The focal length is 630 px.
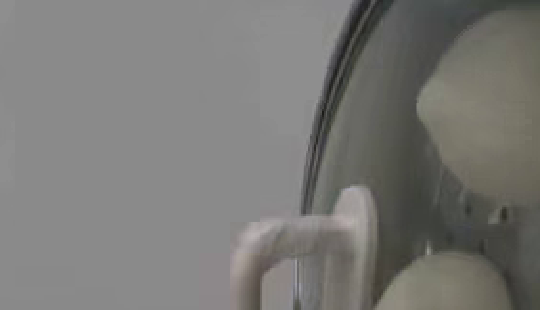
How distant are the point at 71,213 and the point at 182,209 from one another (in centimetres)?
9.9

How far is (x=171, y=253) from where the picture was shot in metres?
0.550

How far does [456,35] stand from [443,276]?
107 mm

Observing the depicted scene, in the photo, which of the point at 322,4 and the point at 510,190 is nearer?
the point at 510,190

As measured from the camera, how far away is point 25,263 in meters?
0.516

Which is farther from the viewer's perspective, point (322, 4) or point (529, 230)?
point (322, 4)

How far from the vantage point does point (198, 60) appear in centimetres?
58.3

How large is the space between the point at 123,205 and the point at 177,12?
18.4 cm

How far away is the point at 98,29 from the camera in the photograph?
0.563 meters

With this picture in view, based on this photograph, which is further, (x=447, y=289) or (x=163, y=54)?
(x=163, y=54)

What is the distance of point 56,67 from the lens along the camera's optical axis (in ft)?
1.799

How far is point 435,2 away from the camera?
0.269 meters

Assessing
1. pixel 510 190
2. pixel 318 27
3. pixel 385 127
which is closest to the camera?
pixel 510 190

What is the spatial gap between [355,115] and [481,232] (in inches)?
3.15

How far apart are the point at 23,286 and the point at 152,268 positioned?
11.4 cm

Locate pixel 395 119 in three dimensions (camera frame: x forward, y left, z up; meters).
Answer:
(0.314, -0.056, 0.016)

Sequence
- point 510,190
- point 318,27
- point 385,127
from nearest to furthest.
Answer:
point 510,190
point 385,127
point 318,27

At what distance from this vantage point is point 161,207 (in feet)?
1.819

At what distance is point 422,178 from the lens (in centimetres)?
32.8

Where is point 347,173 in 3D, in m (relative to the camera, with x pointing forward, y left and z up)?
(0.338, -0.038, -0.010)

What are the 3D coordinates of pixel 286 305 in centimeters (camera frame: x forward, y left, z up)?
(57.6, -1.3, -13.6)

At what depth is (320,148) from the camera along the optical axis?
13.46 inches

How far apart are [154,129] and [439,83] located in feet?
1.102
